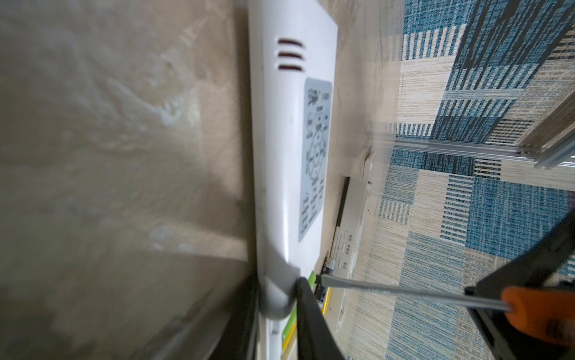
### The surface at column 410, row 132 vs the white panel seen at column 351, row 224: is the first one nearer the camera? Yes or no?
No

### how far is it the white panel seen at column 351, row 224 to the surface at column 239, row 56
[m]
I'd say 0.187 m.

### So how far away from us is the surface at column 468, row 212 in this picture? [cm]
Maybe 62.7 cm.

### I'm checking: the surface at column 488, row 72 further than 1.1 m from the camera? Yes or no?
No

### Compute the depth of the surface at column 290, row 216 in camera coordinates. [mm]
75 mm.

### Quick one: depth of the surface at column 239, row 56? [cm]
About 6.6 cm.

